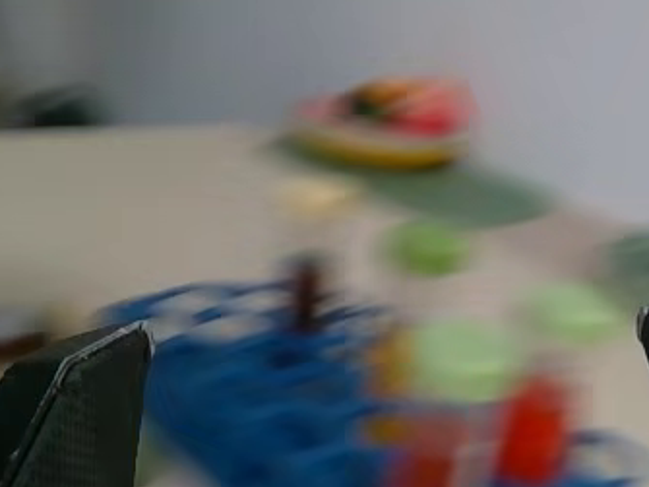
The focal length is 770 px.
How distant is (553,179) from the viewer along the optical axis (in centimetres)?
83.0

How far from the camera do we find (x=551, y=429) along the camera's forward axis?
0.894ft

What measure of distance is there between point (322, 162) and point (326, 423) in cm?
56.7

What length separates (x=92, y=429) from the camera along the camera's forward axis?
0.080 meters

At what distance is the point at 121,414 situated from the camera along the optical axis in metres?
0.090

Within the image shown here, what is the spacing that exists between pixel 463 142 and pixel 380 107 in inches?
4.93

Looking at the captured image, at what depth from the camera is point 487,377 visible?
0.211 metres

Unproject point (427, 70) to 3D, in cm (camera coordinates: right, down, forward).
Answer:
(12.5, -20.6, 94.8)

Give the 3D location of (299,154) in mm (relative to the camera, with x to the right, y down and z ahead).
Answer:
(-27, -98, 875)

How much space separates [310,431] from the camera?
0.306 meters

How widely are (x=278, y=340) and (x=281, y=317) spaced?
1.4 centimetres

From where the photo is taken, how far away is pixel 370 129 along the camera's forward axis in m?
0.836

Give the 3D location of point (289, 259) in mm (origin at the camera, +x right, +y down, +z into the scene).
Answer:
(-16, 8, 363)

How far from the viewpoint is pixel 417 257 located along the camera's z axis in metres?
0.302

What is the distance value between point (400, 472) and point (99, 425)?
168 millimetres

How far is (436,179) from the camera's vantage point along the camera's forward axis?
83.6cm

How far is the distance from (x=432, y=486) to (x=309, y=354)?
145 millimetres
